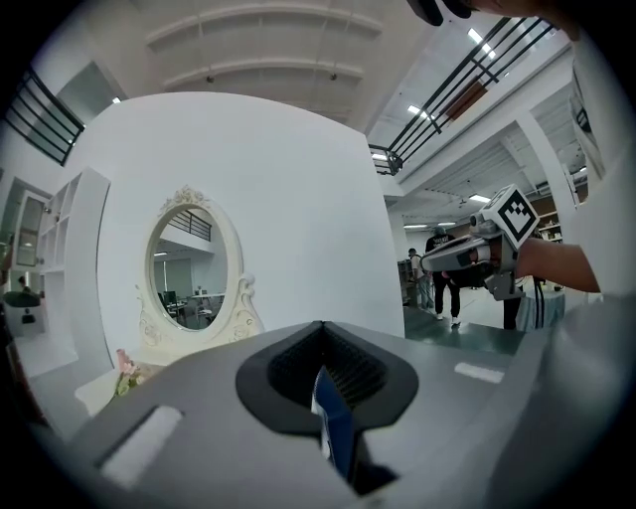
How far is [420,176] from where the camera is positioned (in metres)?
2.311

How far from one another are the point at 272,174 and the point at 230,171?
8.65 inches

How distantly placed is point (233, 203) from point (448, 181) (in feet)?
12.367

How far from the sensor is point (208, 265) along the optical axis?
0.556 metres

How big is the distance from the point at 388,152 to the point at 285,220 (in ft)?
12.246

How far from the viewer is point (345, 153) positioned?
0.765 meters

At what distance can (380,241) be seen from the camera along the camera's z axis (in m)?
0.723

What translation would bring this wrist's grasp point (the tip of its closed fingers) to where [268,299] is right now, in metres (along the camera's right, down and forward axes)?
(-0.217, 0.137, 0.474)

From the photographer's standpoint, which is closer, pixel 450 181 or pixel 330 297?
pixel 330 297

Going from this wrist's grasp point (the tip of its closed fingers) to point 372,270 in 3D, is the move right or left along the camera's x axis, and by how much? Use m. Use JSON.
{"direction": "right", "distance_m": 0.243}

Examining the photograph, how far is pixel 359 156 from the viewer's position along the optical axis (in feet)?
2.568

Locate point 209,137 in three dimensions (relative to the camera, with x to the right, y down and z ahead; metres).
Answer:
(-0.640, -0.672, 0.621)

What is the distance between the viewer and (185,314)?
1.635 ft

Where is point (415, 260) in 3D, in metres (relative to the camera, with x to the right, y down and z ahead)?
(2.375, 0.186, 3.337)

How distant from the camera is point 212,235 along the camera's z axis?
57.0 centimetres

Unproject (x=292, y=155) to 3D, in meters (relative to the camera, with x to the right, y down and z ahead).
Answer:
(-0.142, -0.514, 0.699)

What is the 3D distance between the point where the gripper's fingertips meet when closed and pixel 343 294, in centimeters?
56.2

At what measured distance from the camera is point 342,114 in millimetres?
3341

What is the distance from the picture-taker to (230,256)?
1.736ft

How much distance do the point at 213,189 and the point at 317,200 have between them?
0.508 m

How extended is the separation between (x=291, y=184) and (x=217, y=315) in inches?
25.81

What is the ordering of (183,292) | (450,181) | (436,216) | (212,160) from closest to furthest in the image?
1. (183,292)
2. (212,160)
3. (450,181)
4. (436,216)

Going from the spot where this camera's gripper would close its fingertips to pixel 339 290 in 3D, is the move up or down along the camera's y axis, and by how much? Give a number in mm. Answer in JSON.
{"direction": "down", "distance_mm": 112}

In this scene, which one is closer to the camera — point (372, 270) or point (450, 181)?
point (372, 270)

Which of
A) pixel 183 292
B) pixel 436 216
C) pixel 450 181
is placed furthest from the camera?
pixel 436 216

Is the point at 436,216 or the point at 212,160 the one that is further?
the point at 436,216

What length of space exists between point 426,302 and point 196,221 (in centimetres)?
396.9
